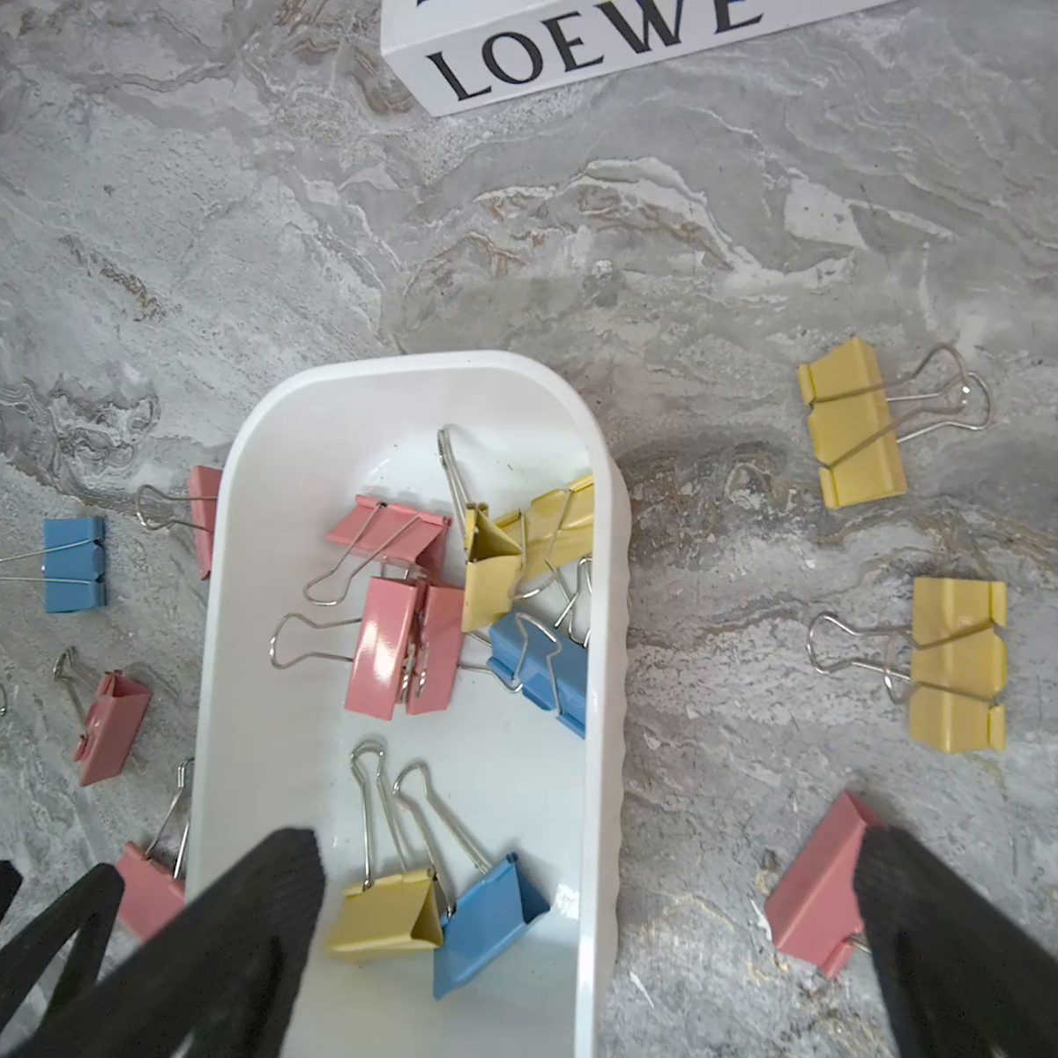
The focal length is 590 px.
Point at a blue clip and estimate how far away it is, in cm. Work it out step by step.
Position in the image: (553, 681)
Endpoints: (527, 697), (567, 638)
Apparent size = √((567 - 527)² + (697 - 638)²) = 71 px
Real size ≈ 2.8 cm
Depth = focal length × real size / apparent size = 590 × 2.8 / 71 = 23.3 cm
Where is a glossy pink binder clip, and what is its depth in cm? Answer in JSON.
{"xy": [812, 905], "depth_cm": 19.6}
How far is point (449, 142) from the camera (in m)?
0.292
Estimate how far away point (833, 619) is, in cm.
21.6
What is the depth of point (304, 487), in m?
0.260
